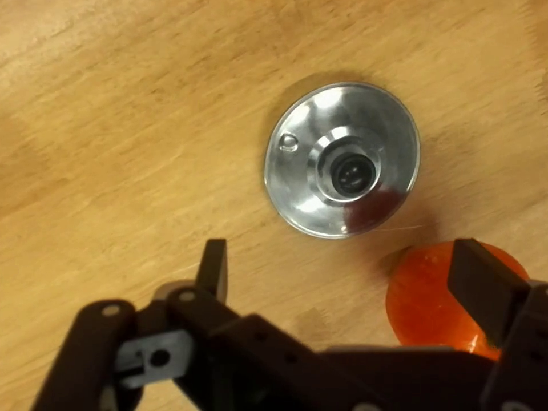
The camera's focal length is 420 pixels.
grip width for the silver lid @ (342, 157)	9 cm.
depth reading for the silver lid @ (342, 157)	23 cm.
